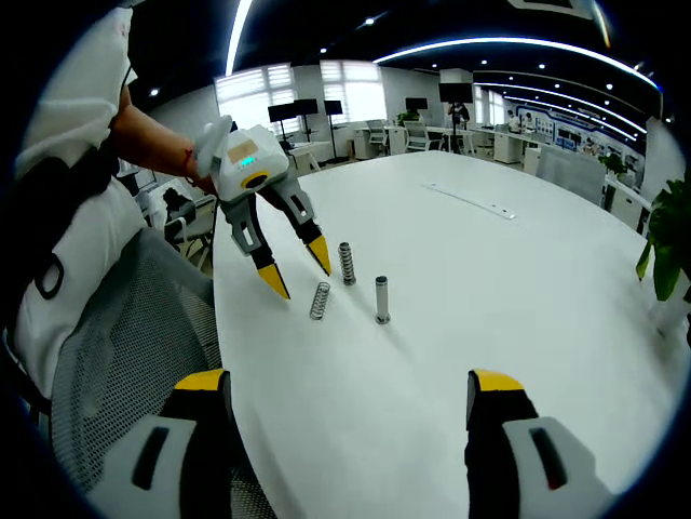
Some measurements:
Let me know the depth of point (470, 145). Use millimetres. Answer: about 3805 mm
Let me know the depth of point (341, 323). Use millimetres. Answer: about 257 mm
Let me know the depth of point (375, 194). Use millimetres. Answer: about 594 mm
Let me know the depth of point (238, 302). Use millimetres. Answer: about 308 mm
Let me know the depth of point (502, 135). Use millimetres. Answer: about 3713 mm
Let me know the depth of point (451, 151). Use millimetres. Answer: about 3246 mm
